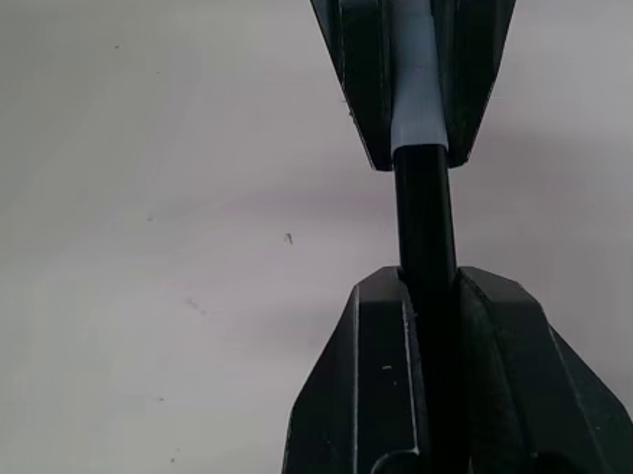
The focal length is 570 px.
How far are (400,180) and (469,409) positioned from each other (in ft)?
0.125

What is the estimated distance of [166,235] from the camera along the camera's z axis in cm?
19.5

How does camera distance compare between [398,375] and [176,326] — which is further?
[176,326]

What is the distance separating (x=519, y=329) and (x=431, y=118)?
41 mm

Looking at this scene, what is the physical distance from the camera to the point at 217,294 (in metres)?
0.191

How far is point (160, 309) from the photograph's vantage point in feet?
0.613

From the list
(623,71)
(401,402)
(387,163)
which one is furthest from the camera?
(623,71)

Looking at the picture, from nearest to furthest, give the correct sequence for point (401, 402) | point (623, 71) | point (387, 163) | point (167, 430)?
1. point (401, 402)
2. point (387, 163)
3. point (167, 430)
4. point (623, 71)

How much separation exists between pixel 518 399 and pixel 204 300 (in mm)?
142

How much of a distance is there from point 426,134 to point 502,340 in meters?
0.040

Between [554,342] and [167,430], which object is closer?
[554,342]

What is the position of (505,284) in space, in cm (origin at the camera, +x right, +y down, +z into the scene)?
(2.8, 0.7, 8.2)

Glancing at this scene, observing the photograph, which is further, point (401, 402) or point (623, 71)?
point (623, 71)

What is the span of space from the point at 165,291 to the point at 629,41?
23.8 centimetres

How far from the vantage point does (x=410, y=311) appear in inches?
3.07

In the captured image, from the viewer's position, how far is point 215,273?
0.193 meters

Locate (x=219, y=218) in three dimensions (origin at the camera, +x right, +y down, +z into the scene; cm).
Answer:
(-3.3, -0.6, 19.9)

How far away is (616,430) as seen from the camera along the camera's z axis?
0.195 feet

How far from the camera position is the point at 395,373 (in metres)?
0.065

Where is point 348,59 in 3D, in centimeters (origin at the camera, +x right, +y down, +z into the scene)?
(0.5, -2.8, 9.1)

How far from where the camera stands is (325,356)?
0.074 meters

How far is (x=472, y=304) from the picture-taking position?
7.9cm

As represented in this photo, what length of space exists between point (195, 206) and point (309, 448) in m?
0.149
